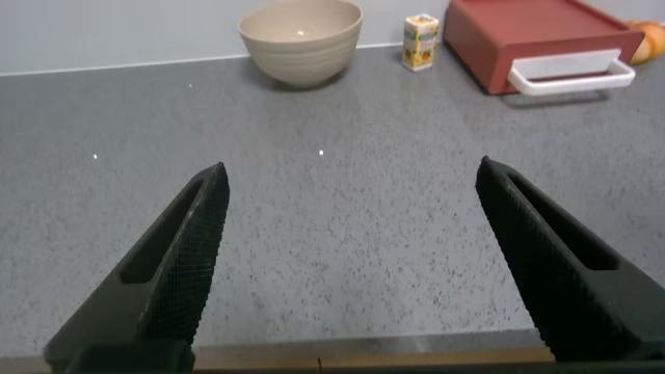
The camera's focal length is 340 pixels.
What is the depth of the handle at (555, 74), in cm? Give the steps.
True size ≈ 15.7 cm
Edge pixels: (508, 79), (629, 67)
Size in pixels = √((629 - 508)² + (79 - 67)²) = 122 px
Depth = focal length × true size / size in pixels = 340 × 15.7 / 122 = 43.8 cm
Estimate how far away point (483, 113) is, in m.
0.474
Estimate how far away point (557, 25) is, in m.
0.503
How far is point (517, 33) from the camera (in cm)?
48.8
